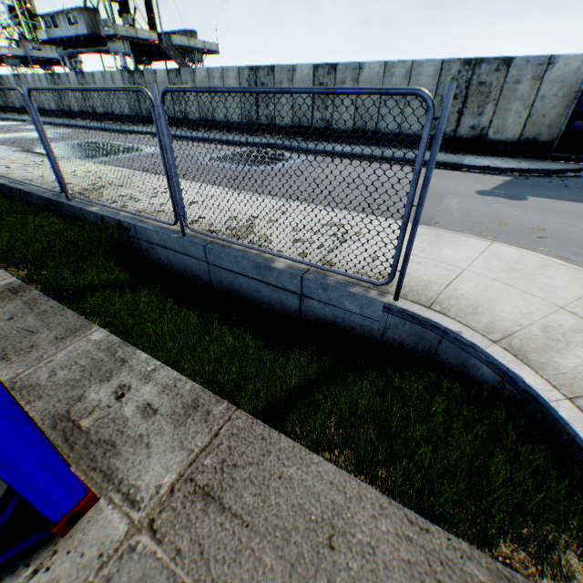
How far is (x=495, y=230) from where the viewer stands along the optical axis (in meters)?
6.12

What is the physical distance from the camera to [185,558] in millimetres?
1602

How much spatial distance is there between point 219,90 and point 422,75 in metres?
13.5

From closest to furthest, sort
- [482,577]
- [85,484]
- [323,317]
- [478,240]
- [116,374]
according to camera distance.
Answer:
[482,577] < [85,484] < [116,374] < [323,317] < [478,240]

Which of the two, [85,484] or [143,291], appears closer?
[85,484]

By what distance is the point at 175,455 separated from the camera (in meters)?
2.05

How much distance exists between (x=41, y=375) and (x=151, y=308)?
6.45ft

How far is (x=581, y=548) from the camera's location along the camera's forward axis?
5.63ft

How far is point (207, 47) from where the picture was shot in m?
34.1

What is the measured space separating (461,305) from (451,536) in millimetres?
2539

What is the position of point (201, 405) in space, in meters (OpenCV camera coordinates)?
(-0.73, 0.94, 2.39)

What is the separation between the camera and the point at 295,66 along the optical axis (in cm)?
1528

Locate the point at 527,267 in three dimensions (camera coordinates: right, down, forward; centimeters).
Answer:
(357, -36, 441)

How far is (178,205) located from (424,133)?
3.82 meters

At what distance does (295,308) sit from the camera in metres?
4.48

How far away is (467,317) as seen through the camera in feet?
11.1

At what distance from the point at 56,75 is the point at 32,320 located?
112 feet

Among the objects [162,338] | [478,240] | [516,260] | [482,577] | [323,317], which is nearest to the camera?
[482,577]

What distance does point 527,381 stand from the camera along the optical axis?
2.63 metres

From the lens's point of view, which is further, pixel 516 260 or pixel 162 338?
pixel 516 260

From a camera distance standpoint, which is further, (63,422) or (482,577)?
(63,422)

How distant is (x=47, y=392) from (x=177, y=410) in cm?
116

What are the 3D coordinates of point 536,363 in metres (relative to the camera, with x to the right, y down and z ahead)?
(2.36, 0.69, 2.82)
